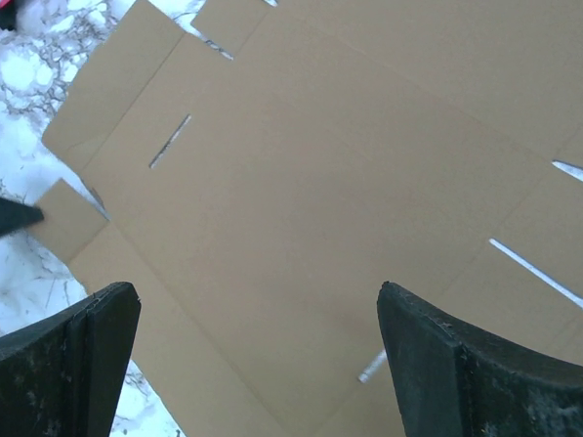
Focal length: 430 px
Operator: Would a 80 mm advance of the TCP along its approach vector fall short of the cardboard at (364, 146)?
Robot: Yes.
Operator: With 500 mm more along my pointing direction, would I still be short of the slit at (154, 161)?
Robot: No.
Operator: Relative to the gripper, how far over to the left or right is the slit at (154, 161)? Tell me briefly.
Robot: For the slit at (154, 161): 101 mm to the left.
